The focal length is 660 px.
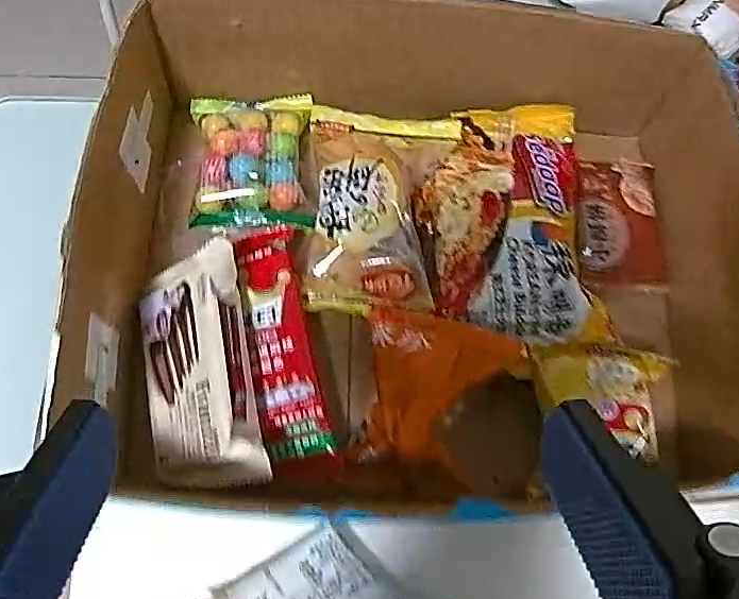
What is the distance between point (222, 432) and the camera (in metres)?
0.282

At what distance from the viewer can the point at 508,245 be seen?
0.342 meters

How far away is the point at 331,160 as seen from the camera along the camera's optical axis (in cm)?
35.2

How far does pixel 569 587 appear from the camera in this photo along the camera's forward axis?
33.5 cm

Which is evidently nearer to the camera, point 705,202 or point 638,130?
point 705,202

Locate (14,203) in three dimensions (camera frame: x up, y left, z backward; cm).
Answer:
(5.9, 23.0, -37.6)

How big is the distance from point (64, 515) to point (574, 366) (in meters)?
0.274

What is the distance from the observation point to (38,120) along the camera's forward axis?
1.296ft

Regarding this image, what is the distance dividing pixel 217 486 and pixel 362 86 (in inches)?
9.42

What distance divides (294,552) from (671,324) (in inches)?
10.24

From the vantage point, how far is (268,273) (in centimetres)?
33.7

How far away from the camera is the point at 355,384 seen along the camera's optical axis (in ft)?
1.148

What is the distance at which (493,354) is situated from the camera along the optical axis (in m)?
0.313

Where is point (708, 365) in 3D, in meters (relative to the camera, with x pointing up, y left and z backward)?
(-0.042, -0.194, -0.337)

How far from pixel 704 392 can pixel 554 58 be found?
0.211m

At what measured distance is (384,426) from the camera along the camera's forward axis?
1.030ft

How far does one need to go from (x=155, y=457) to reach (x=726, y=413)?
11.86 inches

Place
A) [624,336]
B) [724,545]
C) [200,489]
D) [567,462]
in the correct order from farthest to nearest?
[624,336], [200,489], [567,462], [724,545]

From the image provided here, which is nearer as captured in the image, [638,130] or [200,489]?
[200,489]

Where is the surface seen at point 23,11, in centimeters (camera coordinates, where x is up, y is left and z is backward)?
(65.7, 80.0, -125.0)

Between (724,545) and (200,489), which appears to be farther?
(200,489)

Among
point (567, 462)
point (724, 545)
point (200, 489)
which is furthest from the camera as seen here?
point (200, 489)

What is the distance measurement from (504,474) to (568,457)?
253 millimetres
